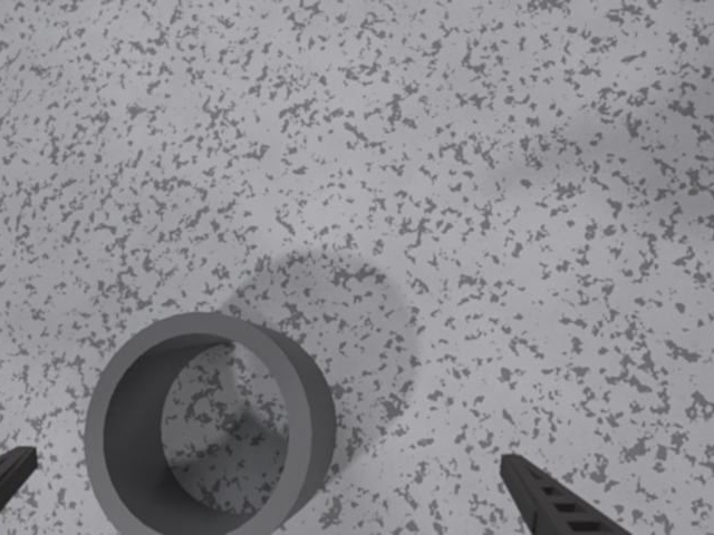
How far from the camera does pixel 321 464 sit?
0.233m

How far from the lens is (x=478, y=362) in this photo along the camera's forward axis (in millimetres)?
253

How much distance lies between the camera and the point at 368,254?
270 millimetres

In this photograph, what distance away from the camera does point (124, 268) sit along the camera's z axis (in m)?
0.288

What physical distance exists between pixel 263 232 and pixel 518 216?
11.7 cm

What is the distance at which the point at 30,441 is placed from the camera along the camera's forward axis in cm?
27.8

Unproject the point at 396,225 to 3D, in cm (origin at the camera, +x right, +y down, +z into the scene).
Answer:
(1.8, -1.9, 27.0)

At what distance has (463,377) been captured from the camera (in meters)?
0.253

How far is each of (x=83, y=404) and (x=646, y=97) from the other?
29.6cm

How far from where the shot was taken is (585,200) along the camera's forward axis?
0.259 meters

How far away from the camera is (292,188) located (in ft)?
0.925

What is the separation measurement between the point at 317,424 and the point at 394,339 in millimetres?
58

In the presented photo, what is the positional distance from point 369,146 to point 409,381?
0.111 metres

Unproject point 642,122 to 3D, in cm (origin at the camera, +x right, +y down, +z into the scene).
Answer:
(12.3, -6.3, 26.2)

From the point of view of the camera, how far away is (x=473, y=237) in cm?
26.4

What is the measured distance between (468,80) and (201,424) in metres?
0.203

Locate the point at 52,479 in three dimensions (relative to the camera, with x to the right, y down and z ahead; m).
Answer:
(-0.147, 0.103, 0.273)
